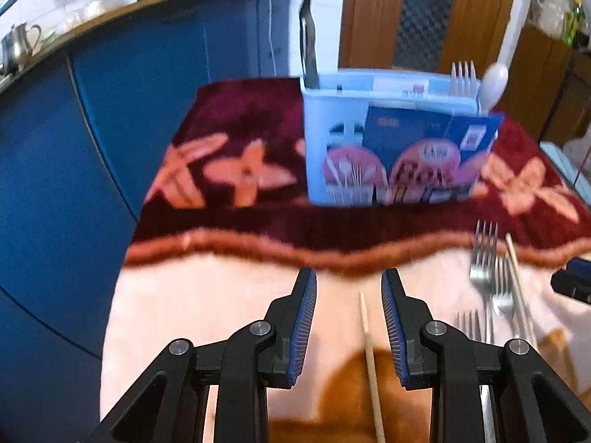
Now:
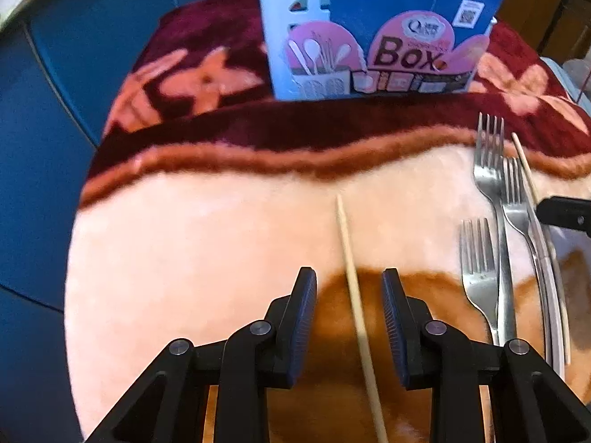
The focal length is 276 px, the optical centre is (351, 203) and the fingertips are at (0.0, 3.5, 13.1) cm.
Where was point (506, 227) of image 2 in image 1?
[493, 317]
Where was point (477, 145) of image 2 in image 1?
[474, 248]
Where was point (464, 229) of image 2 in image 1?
[458, 318]
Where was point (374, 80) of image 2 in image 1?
[392, 194]
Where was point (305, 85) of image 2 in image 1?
[335, 194]
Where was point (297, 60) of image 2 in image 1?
[332, 174]
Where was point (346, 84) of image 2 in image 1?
[369, 195]
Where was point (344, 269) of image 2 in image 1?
[363, 348]
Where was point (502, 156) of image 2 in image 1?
[494, 255]
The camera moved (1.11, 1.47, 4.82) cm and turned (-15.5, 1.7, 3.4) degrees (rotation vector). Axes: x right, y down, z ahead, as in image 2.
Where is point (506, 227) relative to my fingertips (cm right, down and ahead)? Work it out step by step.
Same point in image 1: (493, 317)
Lens distortion: too large to triangulate
Estimated depth: about 16.4 cm
Right of the camera: about 10.5 cm
Down from the camera: about 1.6 cm
Offset = (right, down, depth) - fingertips = (10.5, 1.6, 16.4) - (0.0, 3.5, 13.1) = (10.5, -1.9, 3.3) cm
Is that point where the fingertips would close? no
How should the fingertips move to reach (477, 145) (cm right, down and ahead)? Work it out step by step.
Same point in image 1: (474, 248)
Lens distortion: too large to triangulate
Estimated depth: about 18.5 cm
Right of the camera: about 9.3 cm
Down from the camera: about -4.3 cm
Offset = (right, down, depth) - fingertips = (9.3, -4.3, 18.5) - (0.0, 3.5, 13.1) = (9.3, -7.8, 5.4) cm
Is that point where the fingertips would close? no
